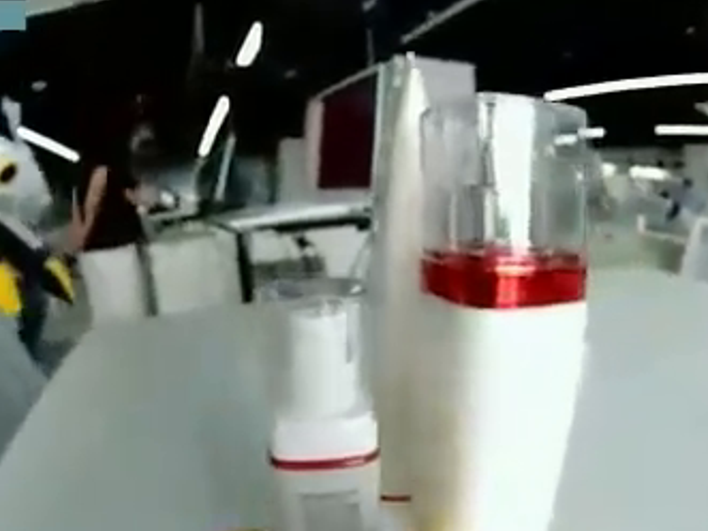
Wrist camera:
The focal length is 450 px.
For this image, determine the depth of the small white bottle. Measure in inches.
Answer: 4.0 inches
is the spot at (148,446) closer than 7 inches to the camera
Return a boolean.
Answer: False
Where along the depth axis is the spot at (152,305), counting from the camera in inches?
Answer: 74.1 inches
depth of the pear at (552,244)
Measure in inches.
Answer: I can't spot any pear.
